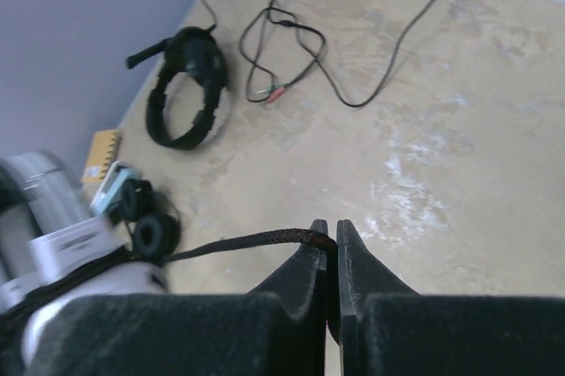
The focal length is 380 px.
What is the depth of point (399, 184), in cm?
43.4
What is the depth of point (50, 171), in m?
0.279
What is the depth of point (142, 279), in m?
0.284
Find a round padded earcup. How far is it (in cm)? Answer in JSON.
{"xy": [156, 238], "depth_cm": 54.7}
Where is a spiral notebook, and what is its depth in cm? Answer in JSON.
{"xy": [104, 146], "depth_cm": 71.5}
